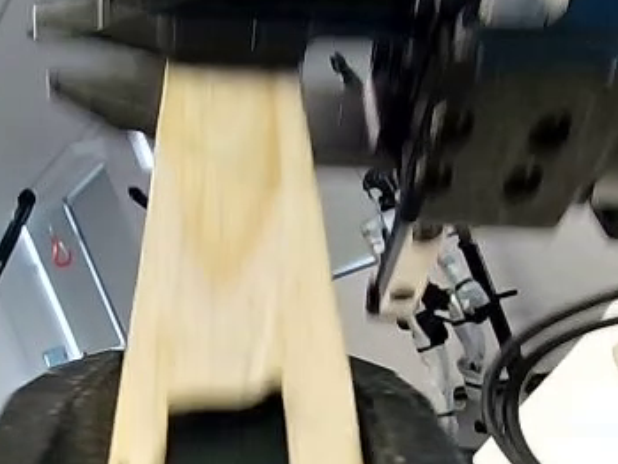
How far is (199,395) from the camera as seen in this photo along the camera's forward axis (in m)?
0.078

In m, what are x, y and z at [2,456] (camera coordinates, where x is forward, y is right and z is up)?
(0.053, -0.034, -0.025)

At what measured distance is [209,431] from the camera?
75 mm

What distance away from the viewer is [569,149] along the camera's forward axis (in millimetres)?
151

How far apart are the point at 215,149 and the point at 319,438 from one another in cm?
6.2

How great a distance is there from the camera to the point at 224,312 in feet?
0.289

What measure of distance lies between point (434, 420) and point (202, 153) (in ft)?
0.217

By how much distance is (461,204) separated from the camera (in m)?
0.146

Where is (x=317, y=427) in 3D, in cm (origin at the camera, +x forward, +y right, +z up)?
(6.9, 0.1, -2.6)

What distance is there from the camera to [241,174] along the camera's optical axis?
4.18 inches

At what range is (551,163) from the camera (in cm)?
15.1

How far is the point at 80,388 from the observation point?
6.7cm

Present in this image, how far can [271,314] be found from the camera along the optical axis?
0.088 m

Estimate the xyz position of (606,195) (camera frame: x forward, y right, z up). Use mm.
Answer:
(174, 85, 9)
